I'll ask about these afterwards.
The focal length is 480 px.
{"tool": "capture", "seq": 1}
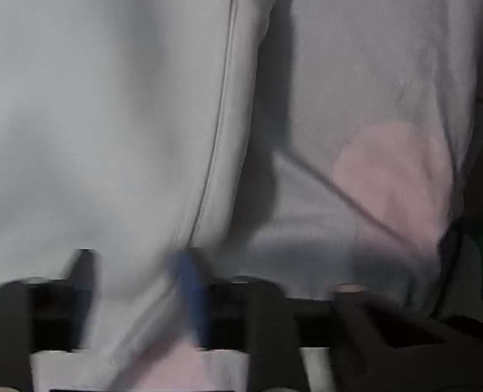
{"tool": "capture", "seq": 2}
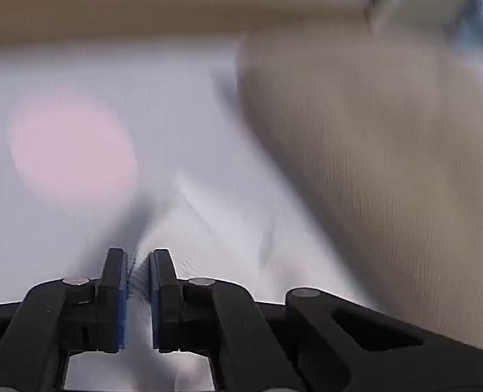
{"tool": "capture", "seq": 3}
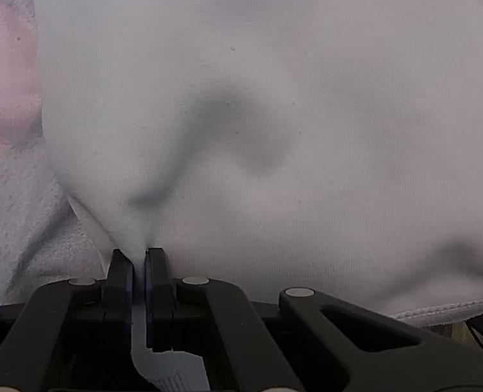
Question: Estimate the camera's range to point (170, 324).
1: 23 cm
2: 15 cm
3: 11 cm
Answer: 3

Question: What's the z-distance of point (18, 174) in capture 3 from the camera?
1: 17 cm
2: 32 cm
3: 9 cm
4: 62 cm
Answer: 1

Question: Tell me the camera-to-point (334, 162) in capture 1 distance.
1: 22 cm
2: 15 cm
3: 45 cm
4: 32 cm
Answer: 1

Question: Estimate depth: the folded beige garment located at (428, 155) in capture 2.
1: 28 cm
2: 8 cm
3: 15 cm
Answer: 1

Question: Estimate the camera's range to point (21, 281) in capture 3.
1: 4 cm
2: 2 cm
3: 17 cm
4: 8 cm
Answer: 3

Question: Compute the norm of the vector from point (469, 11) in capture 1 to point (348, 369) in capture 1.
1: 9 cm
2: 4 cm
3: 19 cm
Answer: 3

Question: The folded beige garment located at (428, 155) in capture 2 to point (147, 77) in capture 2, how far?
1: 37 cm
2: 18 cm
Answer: 2

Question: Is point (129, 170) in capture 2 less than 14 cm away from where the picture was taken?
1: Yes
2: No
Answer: 2

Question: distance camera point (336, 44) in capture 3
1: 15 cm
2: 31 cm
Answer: 1

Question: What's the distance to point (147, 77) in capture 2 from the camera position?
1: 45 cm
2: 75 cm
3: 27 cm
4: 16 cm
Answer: 3

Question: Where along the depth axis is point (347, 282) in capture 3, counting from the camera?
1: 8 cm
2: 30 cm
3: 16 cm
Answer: 3

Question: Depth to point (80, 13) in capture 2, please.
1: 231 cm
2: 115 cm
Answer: 2

